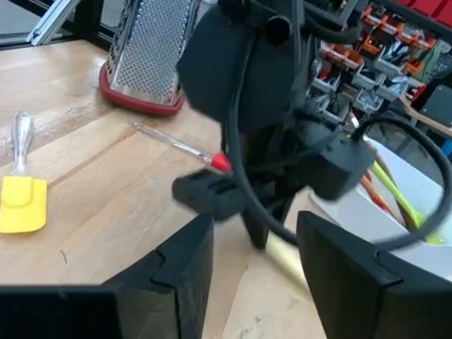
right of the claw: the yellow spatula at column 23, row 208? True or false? False
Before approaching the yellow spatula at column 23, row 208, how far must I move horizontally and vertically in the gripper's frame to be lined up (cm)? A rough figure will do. It's 17 centimeters to the left and 6 centimeters down in the gripper's frame.
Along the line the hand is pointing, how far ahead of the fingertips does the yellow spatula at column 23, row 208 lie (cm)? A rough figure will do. Roughly 12 centimeters ahead of the tips.
